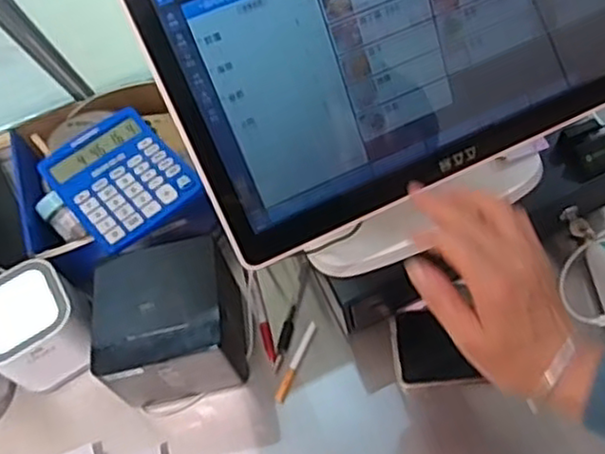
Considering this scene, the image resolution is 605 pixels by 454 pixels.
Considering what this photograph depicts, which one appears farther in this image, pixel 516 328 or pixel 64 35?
pixel 64 35

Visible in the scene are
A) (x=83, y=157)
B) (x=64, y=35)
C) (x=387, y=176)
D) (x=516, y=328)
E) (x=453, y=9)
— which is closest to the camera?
(x=516, y=328)

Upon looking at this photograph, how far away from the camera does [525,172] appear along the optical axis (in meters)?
0.652

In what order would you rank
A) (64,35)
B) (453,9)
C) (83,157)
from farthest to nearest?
(83,157) > (64,35) > (453,9)

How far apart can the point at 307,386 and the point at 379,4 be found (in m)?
0.682

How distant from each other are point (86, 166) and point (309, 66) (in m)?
0.368

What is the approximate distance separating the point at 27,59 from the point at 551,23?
49.7 cm

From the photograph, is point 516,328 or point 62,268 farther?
point 62,268

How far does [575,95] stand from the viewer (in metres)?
0.539

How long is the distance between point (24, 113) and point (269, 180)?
44.5 centimetres

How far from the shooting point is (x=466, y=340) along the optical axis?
0.443 metres

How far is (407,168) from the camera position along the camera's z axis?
1.719 feet

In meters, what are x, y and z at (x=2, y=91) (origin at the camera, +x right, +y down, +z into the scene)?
(-0.315, -0.145, 0.734)

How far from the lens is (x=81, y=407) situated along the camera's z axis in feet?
2.383

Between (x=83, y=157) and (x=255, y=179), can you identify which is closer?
(x=255, y=179)

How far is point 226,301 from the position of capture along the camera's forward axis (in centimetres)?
66.9

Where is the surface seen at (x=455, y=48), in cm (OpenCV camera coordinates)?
(11.5, -13.4, 48.7)

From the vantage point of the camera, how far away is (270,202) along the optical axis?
502 millimetres

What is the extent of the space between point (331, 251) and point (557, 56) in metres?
0.269

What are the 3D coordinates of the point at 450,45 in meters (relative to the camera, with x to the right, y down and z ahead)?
(0.111, -0.136, 0.483)

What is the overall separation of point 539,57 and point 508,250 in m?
0.177

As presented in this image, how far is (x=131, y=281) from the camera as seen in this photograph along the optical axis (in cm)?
67.2

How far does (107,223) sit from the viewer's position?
695 mm
